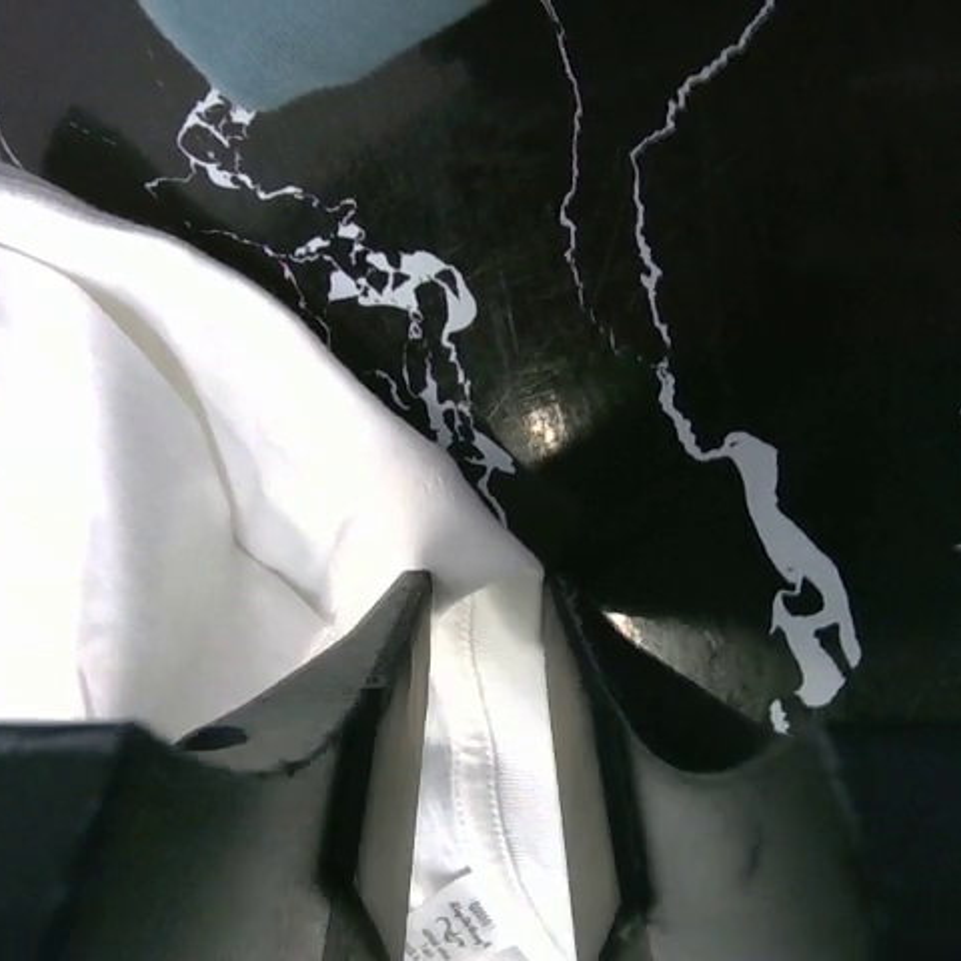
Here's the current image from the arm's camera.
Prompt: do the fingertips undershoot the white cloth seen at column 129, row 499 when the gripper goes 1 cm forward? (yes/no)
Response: yes

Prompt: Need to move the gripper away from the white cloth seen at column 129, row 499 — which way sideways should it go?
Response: right

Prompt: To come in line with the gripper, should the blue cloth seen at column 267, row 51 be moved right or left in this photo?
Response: right

